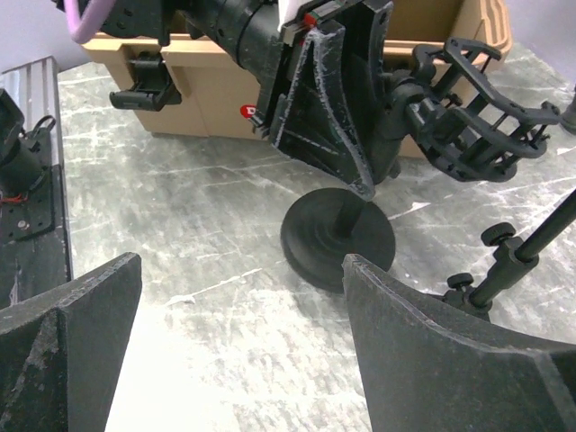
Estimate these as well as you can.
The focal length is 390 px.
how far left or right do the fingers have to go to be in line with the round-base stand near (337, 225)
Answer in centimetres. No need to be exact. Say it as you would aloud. right eight centimetres
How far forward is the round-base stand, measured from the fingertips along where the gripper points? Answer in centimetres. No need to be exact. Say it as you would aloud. fifteen centimetres
